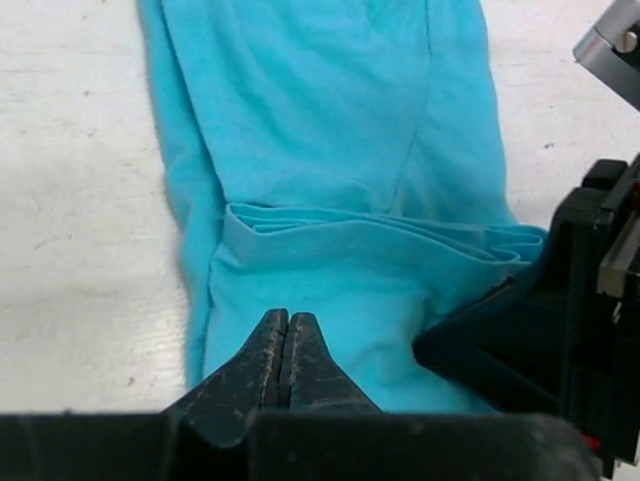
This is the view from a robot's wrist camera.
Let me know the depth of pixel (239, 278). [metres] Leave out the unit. 0.24
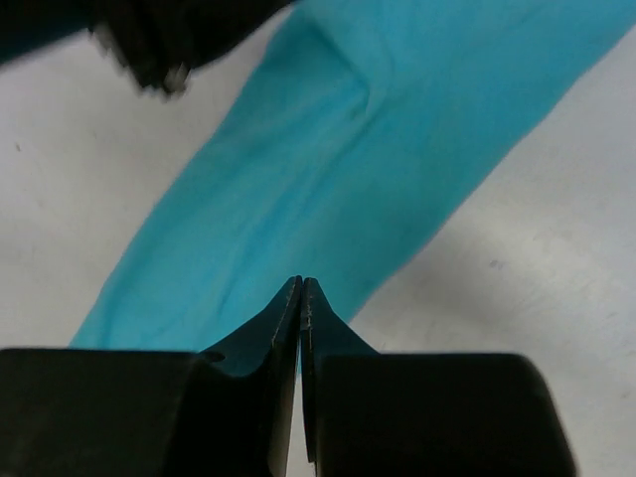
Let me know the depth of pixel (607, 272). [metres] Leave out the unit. 0.22
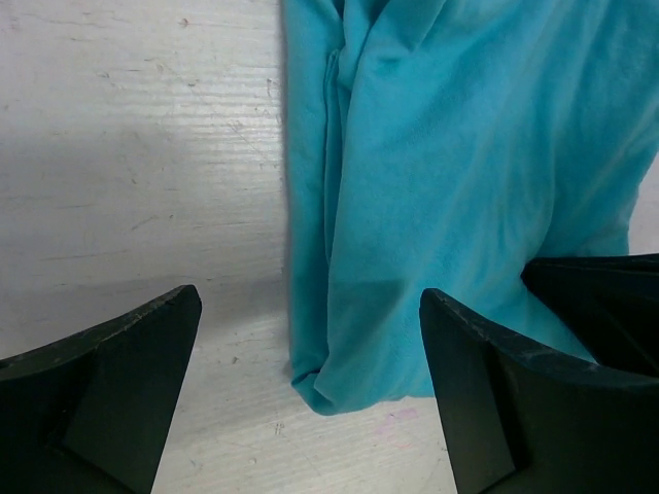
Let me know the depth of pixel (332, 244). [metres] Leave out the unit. 0.18
